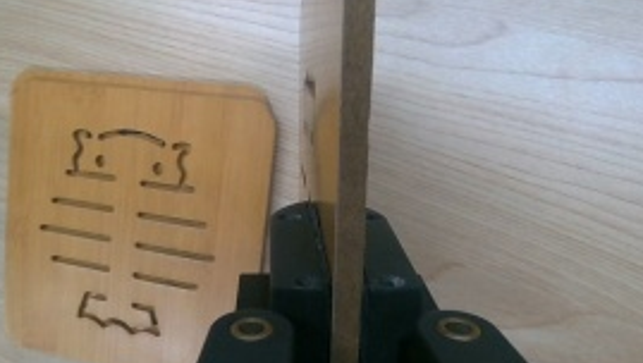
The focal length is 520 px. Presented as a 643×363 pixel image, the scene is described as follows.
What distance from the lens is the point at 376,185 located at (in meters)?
0.23

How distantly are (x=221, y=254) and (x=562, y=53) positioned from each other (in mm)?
162

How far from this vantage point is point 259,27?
0.763 feet

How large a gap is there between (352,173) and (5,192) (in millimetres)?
259

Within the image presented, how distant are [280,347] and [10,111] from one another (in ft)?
0.84

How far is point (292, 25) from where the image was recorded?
0.752 ft

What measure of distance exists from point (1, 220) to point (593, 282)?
287mm

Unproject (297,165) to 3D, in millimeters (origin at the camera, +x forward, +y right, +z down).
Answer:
(231, -11, -7)

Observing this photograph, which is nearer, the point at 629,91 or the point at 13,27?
the point at 629,91

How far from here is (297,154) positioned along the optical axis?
23.1cm

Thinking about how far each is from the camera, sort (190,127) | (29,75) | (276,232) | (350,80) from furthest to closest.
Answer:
(29,75)
(190,127)
(276,232)
(350,80)

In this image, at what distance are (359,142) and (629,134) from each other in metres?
0.18

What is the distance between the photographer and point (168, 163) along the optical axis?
23.5 centimetres

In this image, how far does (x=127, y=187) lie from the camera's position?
24.0cm

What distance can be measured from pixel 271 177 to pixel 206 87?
0.168 feet

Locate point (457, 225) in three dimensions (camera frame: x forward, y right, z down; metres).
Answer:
(0.220, 0.056, 0.019)

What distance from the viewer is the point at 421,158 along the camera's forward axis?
0.727ft

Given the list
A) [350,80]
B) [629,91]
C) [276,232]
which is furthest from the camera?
[629,91]

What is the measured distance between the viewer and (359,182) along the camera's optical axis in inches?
2.84

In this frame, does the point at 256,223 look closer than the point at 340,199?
No

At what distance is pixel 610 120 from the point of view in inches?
8.20

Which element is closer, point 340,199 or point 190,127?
point 340,199

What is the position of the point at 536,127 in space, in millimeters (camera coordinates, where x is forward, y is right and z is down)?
(213, 84, -21)
